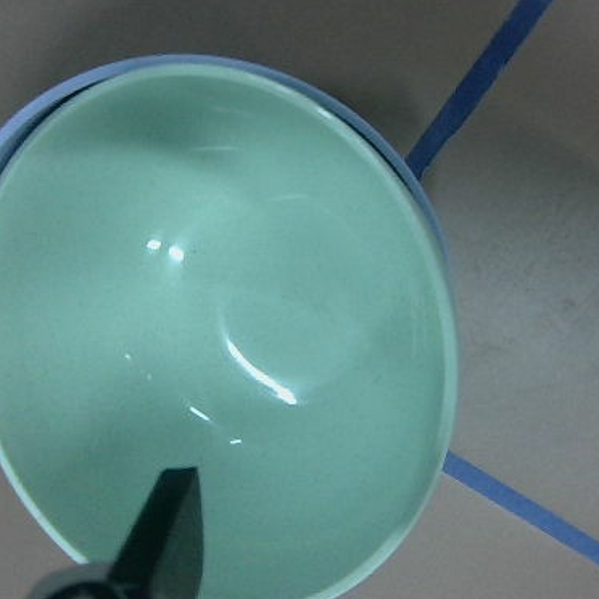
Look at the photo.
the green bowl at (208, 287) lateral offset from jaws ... 6.7 centimeters left
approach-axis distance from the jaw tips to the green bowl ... 12.6 centimeters
